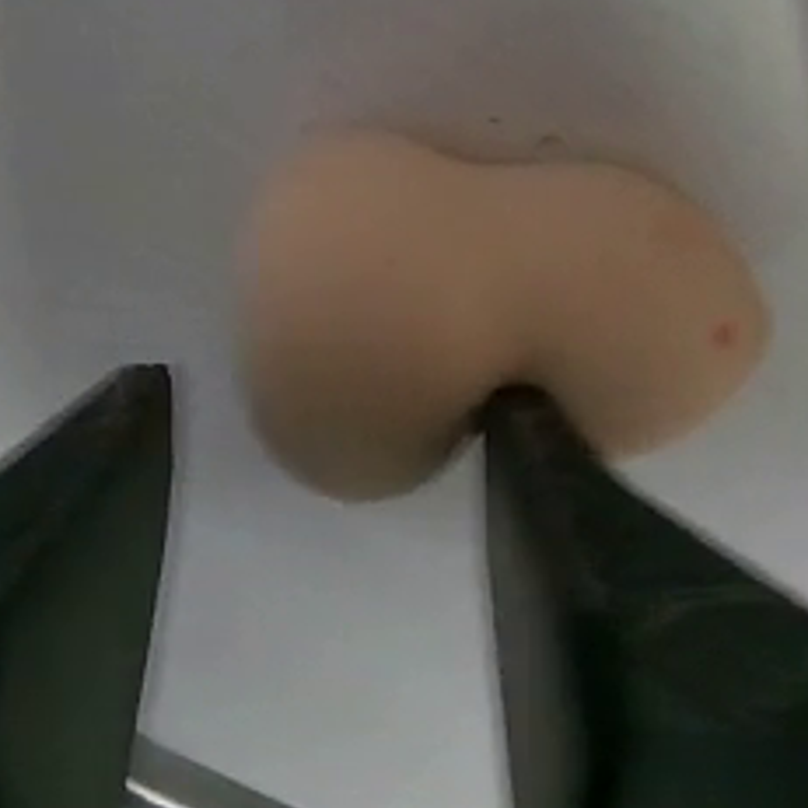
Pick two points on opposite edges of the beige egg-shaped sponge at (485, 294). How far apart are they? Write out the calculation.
True span ≈ 5.3 cm
Edges: (246, 335), (736, 252)
Apparent span = √((736 − 246)² + (335 − 252)²) = 497 px
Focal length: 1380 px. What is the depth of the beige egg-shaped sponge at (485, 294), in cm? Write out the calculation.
Distance from the camera = focal length × true span ÷ apparent span = 1380 × 5.3 ÷ 497 = 14.7 cm
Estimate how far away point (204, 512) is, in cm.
19.0
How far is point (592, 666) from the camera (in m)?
0.073
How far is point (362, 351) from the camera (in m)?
0.140
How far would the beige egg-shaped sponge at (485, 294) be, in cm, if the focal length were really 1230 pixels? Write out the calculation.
Distance from the camera = focal length × true span ÷ apparent span = 1230 × 5.3 ÷ 497 = 13.1 cm
